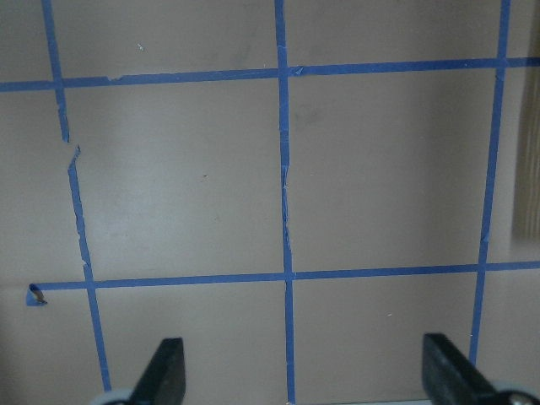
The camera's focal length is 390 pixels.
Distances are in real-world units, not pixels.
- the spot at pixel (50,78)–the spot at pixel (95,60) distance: 5.5 cm
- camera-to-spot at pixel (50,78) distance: 42.6 cm
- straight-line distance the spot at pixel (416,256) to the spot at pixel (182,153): 30.7 cm
